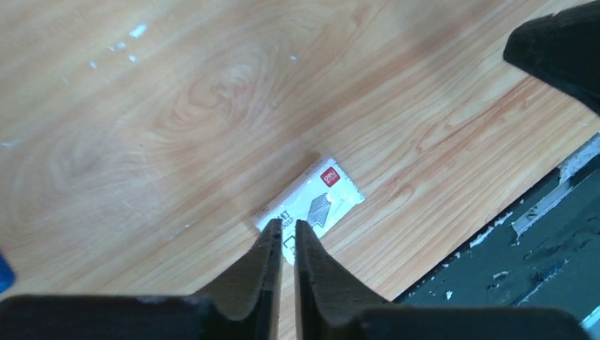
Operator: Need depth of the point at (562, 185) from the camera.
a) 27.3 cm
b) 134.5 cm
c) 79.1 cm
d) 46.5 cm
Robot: a
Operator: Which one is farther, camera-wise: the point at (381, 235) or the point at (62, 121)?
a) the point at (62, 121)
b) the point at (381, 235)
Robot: b
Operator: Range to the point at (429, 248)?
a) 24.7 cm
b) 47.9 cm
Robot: a
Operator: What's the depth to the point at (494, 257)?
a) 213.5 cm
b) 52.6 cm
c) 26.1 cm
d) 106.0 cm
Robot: c
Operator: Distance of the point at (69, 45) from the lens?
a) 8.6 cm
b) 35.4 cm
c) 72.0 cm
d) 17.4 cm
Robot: d
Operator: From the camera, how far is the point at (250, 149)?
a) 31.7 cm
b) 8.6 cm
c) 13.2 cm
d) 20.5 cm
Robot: d
